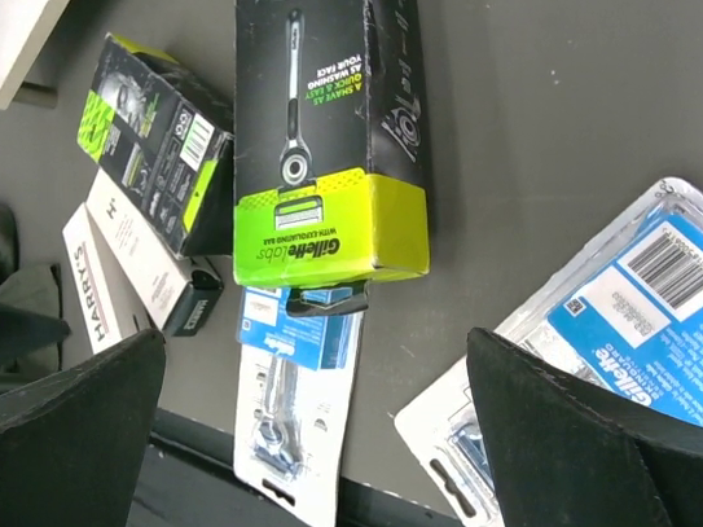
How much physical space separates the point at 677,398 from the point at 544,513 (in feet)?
0.47

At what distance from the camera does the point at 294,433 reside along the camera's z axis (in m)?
0.36

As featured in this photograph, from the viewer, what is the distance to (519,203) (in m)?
0.26

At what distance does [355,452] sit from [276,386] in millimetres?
74

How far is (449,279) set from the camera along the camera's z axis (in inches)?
11.33

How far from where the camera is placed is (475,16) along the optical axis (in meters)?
0.28

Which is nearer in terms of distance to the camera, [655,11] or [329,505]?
[655,11]

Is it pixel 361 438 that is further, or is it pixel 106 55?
pixel 106 55

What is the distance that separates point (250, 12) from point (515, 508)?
11.47 inches

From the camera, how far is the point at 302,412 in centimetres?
35.2

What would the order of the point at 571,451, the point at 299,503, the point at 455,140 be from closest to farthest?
the point at 571,451, the point at 455,140, the point at 299,503

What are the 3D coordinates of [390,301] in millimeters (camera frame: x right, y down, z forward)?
(23, 23, 311)

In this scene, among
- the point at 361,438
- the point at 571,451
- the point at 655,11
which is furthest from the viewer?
the point at 361,438

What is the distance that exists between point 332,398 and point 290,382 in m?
0.04

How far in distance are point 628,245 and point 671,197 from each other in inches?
1.04

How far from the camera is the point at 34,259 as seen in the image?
2.039ft

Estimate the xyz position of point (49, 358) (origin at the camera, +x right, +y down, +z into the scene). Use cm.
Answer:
(-36.4, 11.4, 59.1)

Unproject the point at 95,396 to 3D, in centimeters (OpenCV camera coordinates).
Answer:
(-5.2, 2.7, 10.0)

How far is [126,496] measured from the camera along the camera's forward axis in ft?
0.38

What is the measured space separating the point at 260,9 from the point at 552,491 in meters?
0.29

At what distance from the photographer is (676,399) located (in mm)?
208

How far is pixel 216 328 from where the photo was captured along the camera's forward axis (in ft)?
1.34

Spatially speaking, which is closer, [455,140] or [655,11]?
[655,11]
